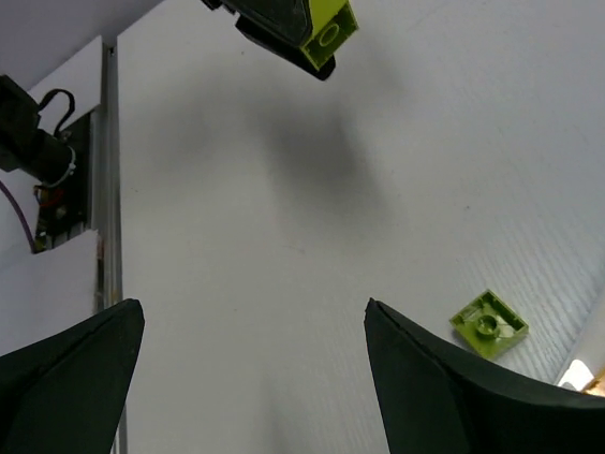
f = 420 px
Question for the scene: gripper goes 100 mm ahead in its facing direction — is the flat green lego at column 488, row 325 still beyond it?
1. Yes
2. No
2.
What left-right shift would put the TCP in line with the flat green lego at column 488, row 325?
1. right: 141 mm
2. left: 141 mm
1.
